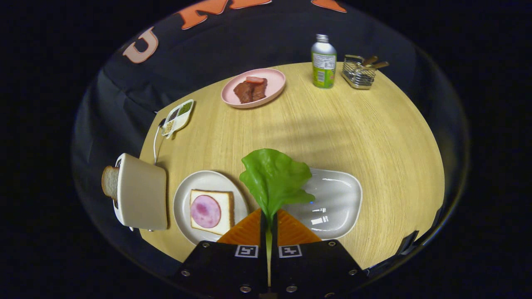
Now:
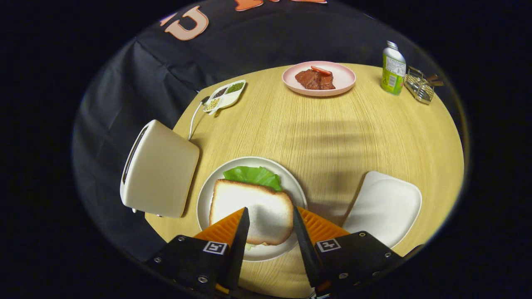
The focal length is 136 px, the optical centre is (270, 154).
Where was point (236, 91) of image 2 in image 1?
[186, 112]
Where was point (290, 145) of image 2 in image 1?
[230, 155]
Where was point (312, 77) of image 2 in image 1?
[245, 90]
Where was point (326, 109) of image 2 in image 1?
[258, 118]
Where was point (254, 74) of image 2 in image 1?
[201, 90]
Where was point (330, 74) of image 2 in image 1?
[263, 82]
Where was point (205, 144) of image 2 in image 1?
[169, 165]
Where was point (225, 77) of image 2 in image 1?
[178, 93]
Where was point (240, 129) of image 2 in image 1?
[192, 148]
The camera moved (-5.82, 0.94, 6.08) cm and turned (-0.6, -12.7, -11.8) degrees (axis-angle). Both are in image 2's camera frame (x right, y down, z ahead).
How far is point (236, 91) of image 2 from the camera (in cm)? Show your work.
Same point in image 1: (186, 112)
Lens distortion: too large to triangulate
Depth ≈ 39.6 cm
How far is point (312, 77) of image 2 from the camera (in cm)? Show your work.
Same point in image 1: (245, 90)
Lens distortion: too large to triangulate
Depth ≈ 27.4 cm
